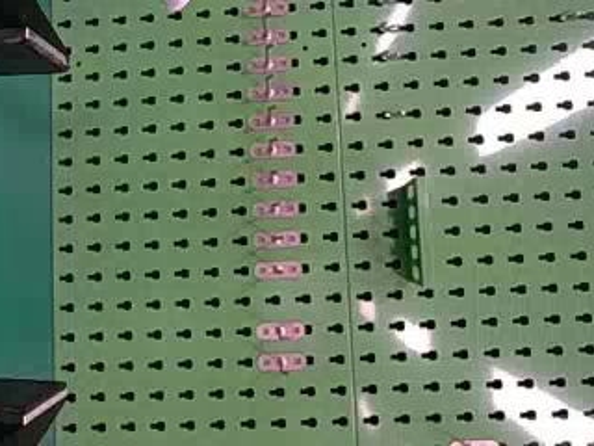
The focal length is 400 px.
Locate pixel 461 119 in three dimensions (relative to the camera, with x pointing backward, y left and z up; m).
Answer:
(-0.687, -0.271, 0.171)

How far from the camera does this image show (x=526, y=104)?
692mm

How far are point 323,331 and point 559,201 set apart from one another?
0.438 metres

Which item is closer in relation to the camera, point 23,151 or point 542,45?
point 23,151

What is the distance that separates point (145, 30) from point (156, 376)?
0.592 m

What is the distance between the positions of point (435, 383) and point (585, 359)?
236 mm

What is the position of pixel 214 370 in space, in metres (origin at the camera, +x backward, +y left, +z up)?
(-0.645, 0.136, -0.242)

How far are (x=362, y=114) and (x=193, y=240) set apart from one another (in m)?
0.352

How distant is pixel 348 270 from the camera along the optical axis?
665 mm

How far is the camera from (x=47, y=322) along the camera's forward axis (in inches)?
24.77

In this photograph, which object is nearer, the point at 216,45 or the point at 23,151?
the point at 23,151

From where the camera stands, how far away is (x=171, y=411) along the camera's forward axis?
640mm

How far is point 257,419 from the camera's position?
64.3 cm

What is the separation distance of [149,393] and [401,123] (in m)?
0.613

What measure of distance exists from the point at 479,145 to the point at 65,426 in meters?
0.836

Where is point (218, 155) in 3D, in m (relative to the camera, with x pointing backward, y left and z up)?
(-0.670, 0.134, 0.114)

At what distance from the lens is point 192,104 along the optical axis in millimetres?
675

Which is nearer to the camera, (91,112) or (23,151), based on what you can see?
(23,151)

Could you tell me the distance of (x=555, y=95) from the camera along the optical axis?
695 mm

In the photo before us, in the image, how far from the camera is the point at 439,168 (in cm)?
67.9

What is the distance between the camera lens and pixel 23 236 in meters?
0.583
